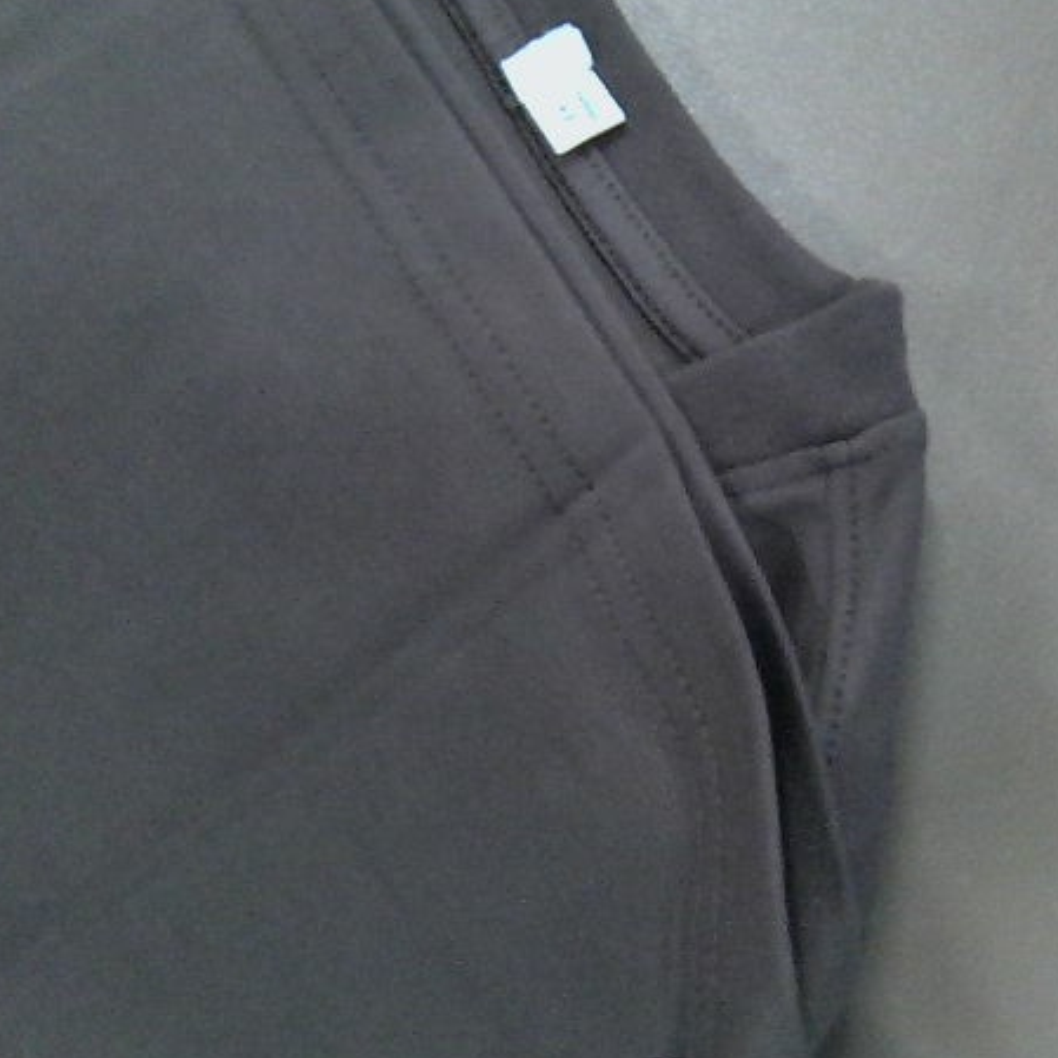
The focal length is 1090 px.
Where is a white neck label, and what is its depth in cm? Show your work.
Location: (564, 88)
Endpoints: (535, 41), (590, 142)
Size in pixels = sqrt((590 - 535)^2 + (142 - 41)^2) = 115 px
Physical size: about 1.9 cm
Depth = focal length * physical size / size in pixels = 1090 * 1.9 / 115 = 18.0 cm
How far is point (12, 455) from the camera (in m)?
0.18
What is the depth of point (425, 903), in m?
0.17
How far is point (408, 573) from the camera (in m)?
0.17
